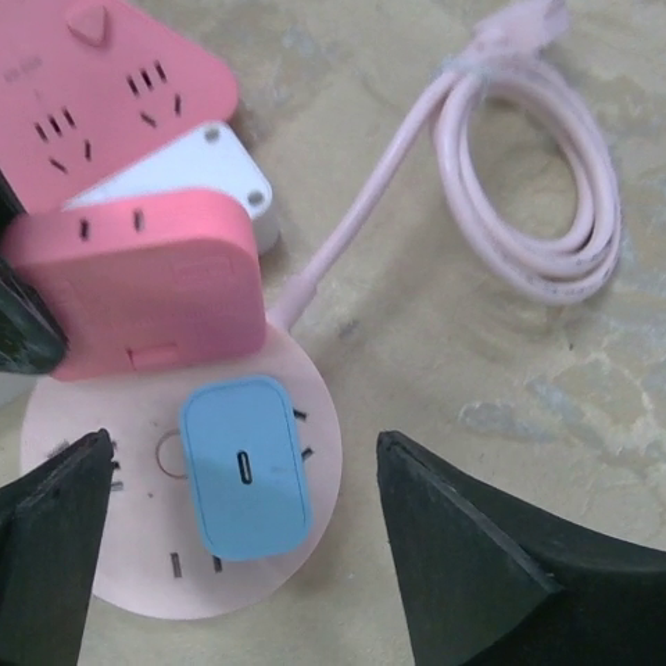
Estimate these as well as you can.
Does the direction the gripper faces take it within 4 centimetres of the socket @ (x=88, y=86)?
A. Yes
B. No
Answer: B.
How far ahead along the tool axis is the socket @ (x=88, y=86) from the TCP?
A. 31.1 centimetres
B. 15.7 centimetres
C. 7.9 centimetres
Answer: B.
